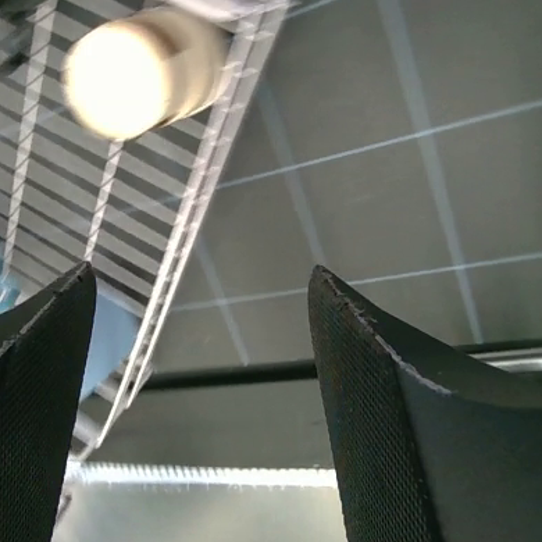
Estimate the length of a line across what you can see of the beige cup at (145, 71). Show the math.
Physical span: about 6.4 cm
Edge pixels: (127, 18), (163, 124)
Span in the image = sqrt((163 - 127)^2 + (124 - 18)^2) = 112 px
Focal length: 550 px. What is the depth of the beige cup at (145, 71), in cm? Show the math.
Depth = focal length * physical span / span in the image = 550 * 6.4 / 112 = 31.4 cm
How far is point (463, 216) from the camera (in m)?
0.397
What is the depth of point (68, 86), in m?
0.482
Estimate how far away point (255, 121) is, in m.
0.432
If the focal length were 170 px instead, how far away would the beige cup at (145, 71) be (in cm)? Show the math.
Depth = focal length * physical span / span in the image = 170 * 6.4 / 112 = 9.7 cm
